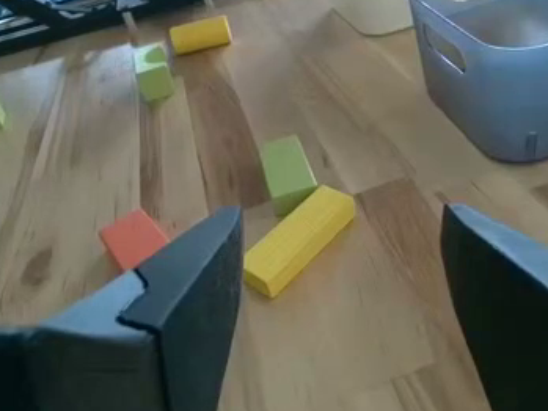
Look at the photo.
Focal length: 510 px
Would a right-to-left scan of this photo reach the yellow block near 310,228 before the red block near 135,237?
[1] yes
[2] no
=> 1
Counting objects from the left edge of the photo, would the red block near 135,237 be counted before the yellow block near 310,228?
[1] no
[2] yes
=> 2
